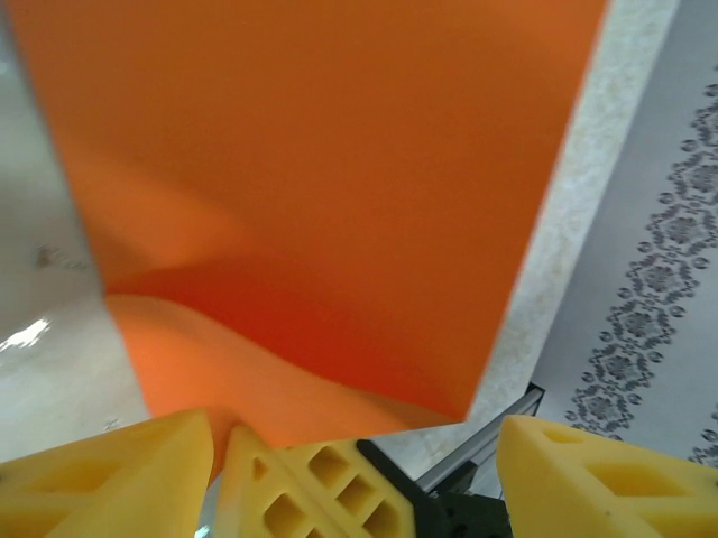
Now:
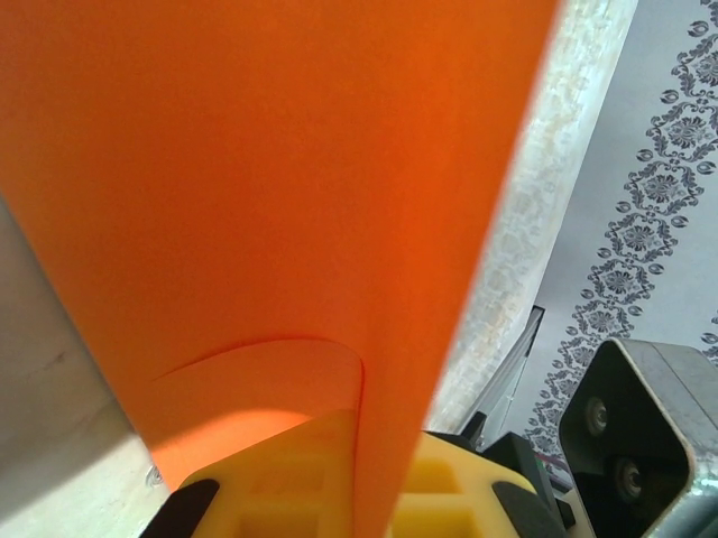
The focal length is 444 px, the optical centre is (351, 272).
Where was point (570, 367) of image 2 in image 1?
hidden
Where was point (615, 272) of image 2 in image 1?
[615, 357]
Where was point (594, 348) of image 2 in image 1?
[593, 434]
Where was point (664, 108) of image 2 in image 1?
[661, 207]
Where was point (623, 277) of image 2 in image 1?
[623, 362]
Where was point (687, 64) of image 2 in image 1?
[680, 172]
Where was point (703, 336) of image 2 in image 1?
[704, 433]
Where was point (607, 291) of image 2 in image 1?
[607, 376]
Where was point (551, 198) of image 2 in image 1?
[556, 246]
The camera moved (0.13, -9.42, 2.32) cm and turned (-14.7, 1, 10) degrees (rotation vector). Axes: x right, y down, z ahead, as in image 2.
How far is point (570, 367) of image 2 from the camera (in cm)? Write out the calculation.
In image 1: hidden, so can't triangulate
Depth by eye: about 61.3 cm
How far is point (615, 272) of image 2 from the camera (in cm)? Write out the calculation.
In image 1: (615, 357)
Lens distortion: small
Corrected for the turn = (615, 357) rotated by (14.7, -1, -10) degrees = (605, 197)
Parallax in y = 197 - 272 = -75 px
Pixels from centre = 197 - 272 = -75 px
Depth = (focal length * move down - pixels from centre * move ahead) / parallax = (444 * (-9.42) - (-75) * 2.32) / (-75) = (-4182.48 - (-174)) / (-75) = -4008.48 / (-75) = 53.4 cm
